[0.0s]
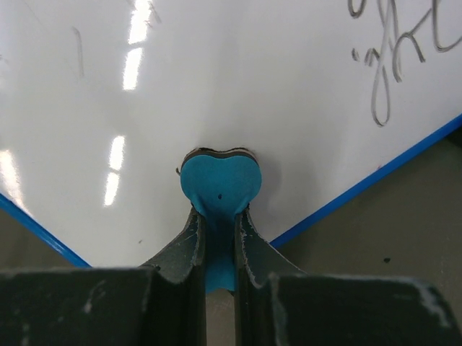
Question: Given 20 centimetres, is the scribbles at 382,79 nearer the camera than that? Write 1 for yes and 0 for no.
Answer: 1

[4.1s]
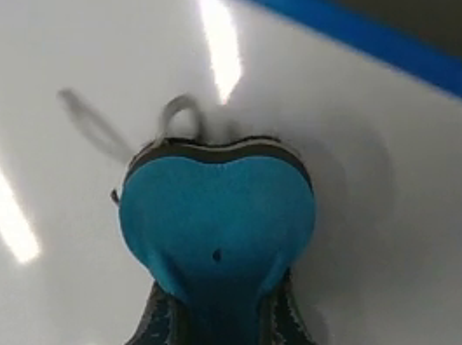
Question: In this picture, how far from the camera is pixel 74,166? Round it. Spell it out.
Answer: fifteen centimetres

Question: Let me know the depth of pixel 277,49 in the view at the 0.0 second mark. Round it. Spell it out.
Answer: fourteen centimetres

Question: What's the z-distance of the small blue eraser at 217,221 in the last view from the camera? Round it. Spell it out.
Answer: thirteen centimetres

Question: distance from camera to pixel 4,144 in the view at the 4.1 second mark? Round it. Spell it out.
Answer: fifteen centimetres

